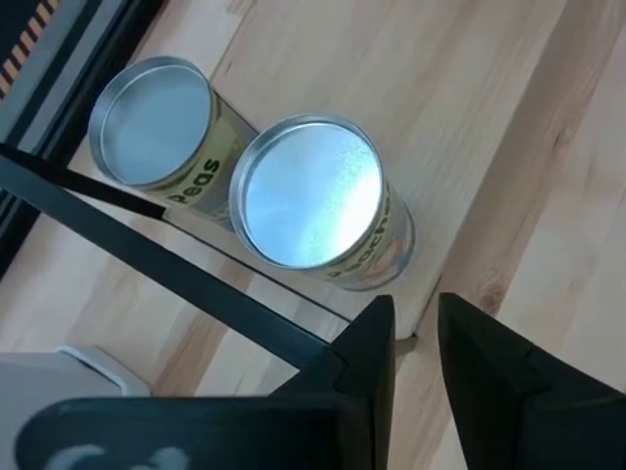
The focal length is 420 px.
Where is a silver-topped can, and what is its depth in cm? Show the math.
Location: (170, 136)
Endpoints: (150, 195), (200, 74)
Apparent span = √((200 − 150)² + (195 − 74)²) = 131 px
Physical span ≈ 6.3 cm
Depth = focal length × physical span / apparent span = 420 × 6.3 / 131 = 20.2 cm
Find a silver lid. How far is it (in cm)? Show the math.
Location: (307, 187)
Endpoints: (307, 115), (307, 268)
Apparent span = 268 − 115 = 153 px
Physical span ≈ 6.7 cm
Depth = focal length × physical span / apparent span = 420 × 6.7 / 153 = 18.4 cm
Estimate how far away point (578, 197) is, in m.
0.289
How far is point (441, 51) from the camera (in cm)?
28.4
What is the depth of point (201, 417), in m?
0.035
